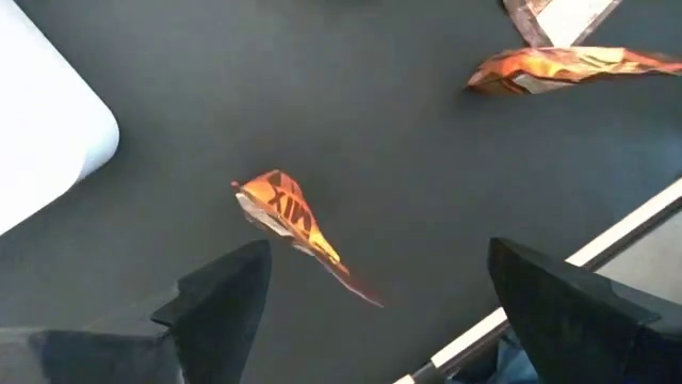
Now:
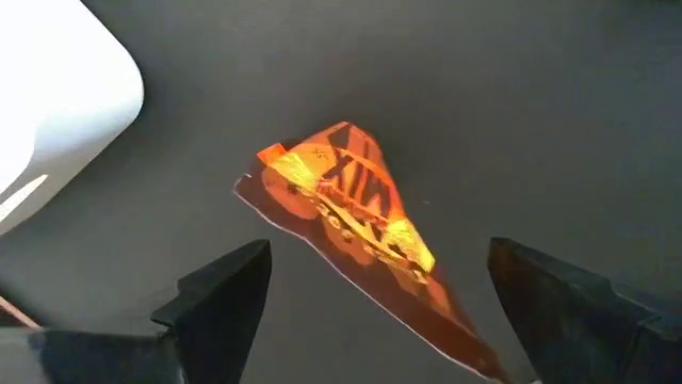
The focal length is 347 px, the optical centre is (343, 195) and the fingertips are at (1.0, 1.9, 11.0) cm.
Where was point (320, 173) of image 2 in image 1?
[265, 201]
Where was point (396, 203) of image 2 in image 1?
[313, 222]
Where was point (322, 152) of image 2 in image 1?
[265, 187]
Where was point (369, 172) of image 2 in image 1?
[296, 202]
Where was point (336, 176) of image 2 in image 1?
[275, 204]
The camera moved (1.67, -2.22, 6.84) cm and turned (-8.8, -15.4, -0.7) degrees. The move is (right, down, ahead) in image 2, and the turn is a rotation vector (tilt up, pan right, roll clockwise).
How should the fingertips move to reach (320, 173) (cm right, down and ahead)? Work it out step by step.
In image 1: (265, 201)
Lens distortion: small
Corrected for the turn = (265, 201) rotated by (8.8, 15.4, 0.7) degrees = (360, 147)
Disparity in x = 360 - 320 = 40 px
Pixels from centre = 360 - 343 = 17 px
Depth = (focal length × move right - pixels from centre × move ahead) / disparity = (347 × 1.67 - 17 × 6.84) / 40 = (579.49 - 116.28) / 40 = 463.21 / 40 = 11.6 cm
Right of the camera = (x - centre x) × depth / focal length = (320 - 343) × 11.6 / 347 = -0.8 cm
Down from the camera = (y - centre y) × depth / focal length = (173 - 195) × 11.6 / 347 = -0.7 cm
From the fingertips = (right, down, depth) - fingertips = (-0.8, -0.7, 11.6) - (1.0, 1.9, 11.0) = (-1.8, -2.6, 0.6) cm
Between the fingers? no
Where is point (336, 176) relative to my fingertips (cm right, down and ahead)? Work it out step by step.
In image 1: (275, 204)
Lens distortion: small
Corrected for the turn = (275, 204) rotated by (8.8, 15.4, 0.7) degrees = (369, 150)
Disparity in x = 369 - 336 = 33 px
Pixels from centre = 369 - 343 = 26 px
Depth = (focal length × move right - pixels from centre × move ahead) / disparity = (347 × 1.67 - 26 × 6.84) / 33 = (579.49 - 177.84) / 33 = 401.65 / 33 = 12.2 cm
Right of the camera = (x - centre x) × depth / focal length = (336 - 343) × 12.2 / 347 = -0.2 cm
Down from the camera = (y - centre y) × depth / focal length = (176 - 195) × 12.2 / 347 = -0.7 cm
From the fingertips = (right, down, depth) - fingertips = (-0.2, -0.7, 12.2) - (1.0, 1.9, 11.0) = (-1.2, -2.6, 1.2) cm
Between the fingers? no
